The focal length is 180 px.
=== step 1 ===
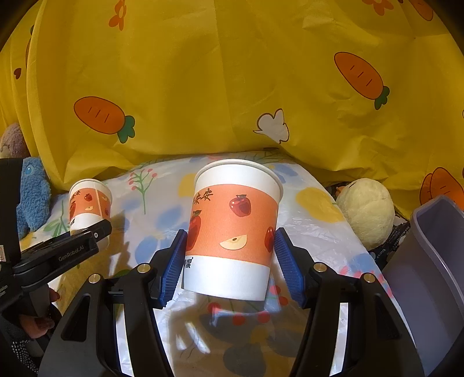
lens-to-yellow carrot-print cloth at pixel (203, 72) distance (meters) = 0.199
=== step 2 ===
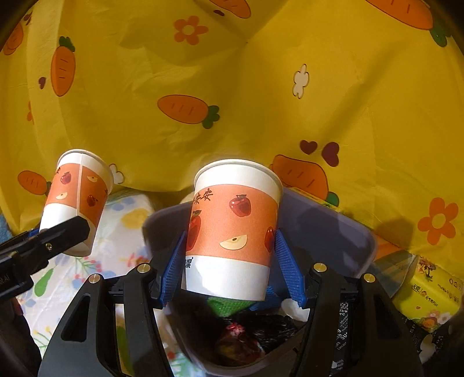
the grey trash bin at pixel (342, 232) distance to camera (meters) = 0.204
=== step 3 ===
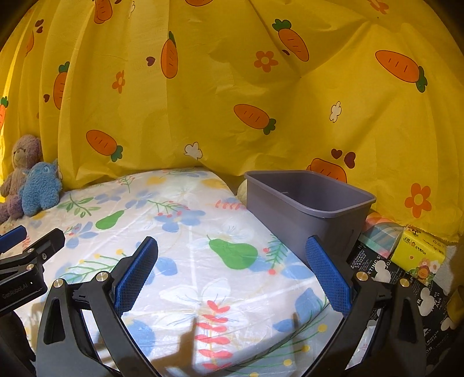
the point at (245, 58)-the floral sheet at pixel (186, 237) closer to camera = floral sheet at pixel (186, 237)
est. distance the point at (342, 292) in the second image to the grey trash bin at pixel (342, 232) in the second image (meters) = 0.178
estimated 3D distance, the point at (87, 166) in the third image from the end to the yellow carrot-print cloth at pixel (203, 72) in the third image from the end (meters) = 0.309
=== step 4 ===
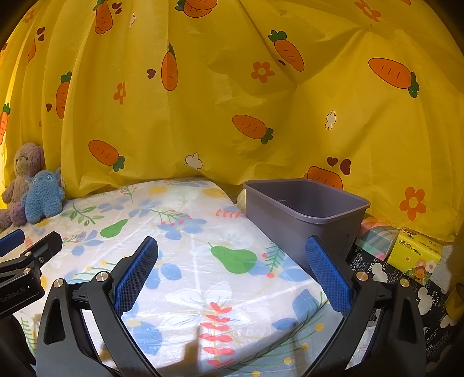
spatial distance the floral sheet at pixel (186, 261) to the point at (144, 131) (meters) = 0.428
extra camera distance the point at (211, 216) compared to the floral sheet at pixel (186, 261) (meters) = 0.139
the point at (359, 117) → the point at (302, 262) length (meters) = 0.425
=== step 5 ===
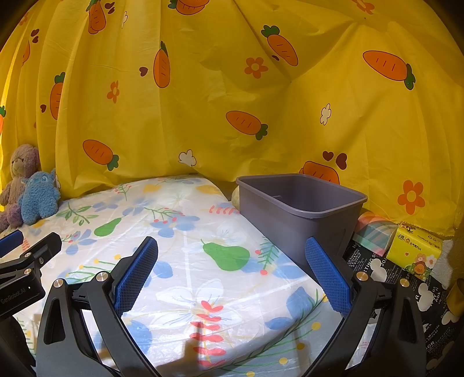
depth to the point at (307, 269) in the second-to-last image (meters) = 0.249
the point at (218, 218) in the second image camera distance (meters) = 0.097
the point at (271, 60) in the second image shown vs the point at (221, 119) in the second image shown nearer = point at (271, 60) in the second image shown
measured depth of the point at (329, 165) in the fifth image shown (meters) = 0.509
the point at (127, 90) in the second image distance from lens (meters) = 0.358
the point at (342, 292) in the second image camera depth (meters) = 0.059
